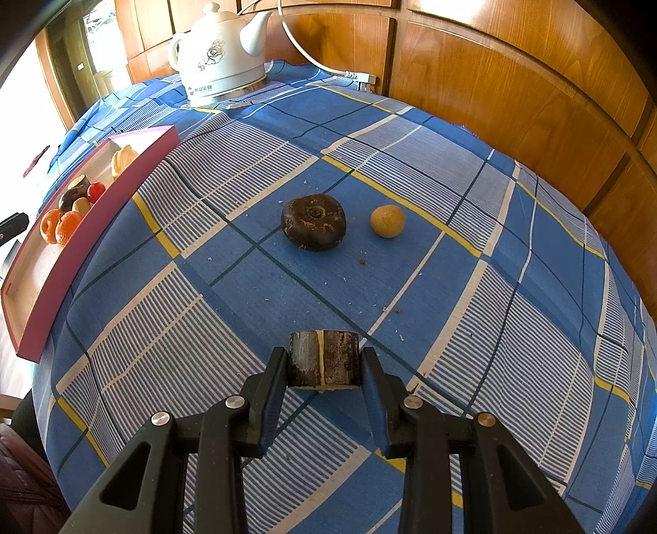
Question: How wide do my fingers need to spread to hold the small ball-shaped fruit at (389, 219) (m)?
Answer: Approximately 0.025 m

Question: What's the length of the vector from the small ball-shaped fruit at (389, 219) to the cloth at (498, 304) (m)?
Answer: Approximately 0.103 m

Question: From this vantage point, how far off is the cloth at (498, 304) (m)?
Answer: Approximately 0.153 m

